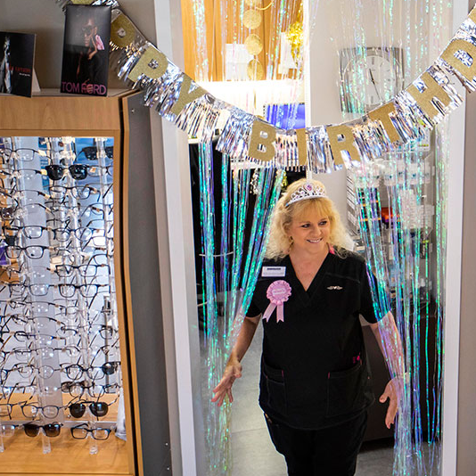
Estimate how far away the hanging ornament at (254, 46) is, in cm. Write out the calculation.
Opposite edges: (253, 33), (253, 56)
True size ~ 7.2 cm
Size in the image = 56 - 33 = 23 px
Focal length ~ 720 px
Depth = focal length * true size / size in the image = 720 * 7.2 / 23 = 225.4 cm
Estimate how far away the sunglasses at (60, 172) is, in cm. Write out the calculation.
Opposite edges: (46, 172), (88, 171)
True size ~ 13.3 cm
Size in the image = sqrt((88 - 46)**2 + (172 - 171)**2) = 42 px
Depth = focal length * true size / size in the image = 720 * 13.3 / 42 = 228.0 cm
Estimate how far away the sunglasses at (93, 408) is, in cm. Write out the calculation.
Opposite edges: (68, 410), (108, 409)
True size ~ 13.7 cm
Size in the image = sqrt((108 - 68)**2 + (410 - 409)**2) = 40 px
Depth = focal length * true size / size in the image = 720 * 13.7 / 40 = 246.6 cm
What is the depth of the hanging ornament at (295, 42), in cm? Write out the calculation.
Opposite edges: (297, 21), (295, 59)
True size ~ 11.9 cm
Size in the image = sqrt((297 - 295)**2 + (59 - 21)**2) = 38 px
Depth = focal length * true size / size in the image = 720 * 11.9 / 38 = 225.5 cm
